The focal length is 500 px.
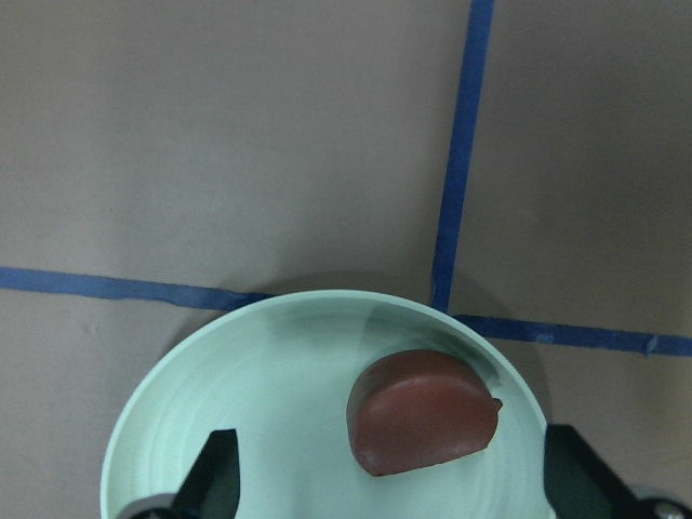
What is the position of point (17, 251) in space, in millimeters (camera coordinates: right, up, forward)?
(-146, 4, 220)

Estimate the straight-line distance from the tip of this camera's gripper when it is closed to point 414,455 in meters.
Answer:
0.052

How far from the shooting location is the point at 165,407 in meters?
0.223

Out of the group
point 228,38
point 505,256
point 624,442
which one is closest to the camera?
point 228,38

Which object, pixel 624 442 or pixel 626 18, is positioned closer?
pixel 626 18

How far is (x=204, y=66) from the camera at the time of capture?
0.210m

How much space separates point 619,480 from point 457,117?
15.4 cm

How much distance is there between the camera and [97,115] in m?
0.211

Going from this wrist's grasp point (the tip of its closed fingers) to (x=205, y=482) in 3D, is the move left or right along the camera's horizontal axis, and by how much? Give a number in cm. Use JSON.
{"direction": "left", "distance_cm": 4.6}

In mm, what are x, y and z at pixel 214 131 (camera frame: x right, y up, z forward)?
(-57, 56, 215)

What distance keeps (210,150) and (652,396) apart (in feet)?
0.788

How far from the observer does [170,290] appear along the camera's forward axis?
22.6 cm

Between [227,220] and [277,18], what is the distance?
8.7 centimetres

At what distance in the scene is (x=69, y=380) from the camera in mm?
232

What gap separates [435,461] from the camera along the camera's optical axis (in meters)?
0.206

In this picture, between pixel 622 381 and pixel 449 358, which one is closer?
pixel 449 358

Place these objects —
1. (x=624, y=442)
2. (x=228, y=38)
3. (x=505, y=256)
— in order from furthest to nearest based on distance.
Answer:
(x=624, y=442), (x=505, y=256), (x=228, y=38)

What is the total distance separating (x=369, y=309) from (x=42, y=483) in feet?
0.594

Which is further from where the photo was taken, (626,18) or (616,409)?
(616,409)

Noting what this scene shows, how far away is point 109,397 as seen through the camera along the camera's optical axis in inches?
9.23

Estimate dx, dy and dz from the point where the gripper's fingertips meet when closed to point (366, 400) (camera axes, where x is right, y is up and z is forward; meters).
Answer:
(-0.005, 0.000, 0.045)

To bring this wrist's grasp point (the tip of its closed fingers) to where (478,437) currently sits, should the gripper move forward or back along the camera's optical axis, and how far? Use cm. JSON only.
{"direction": "forward", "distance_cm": 4.4}

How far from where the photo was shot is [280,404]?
235 mm

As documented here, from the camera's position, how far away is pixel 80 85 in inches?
8.23

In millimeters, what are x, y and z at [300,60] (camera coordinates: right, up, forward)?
(-21, 85, 211)

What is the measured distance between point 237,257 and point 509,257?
0.407 feet

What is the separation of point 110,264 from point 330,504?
0.505 feet
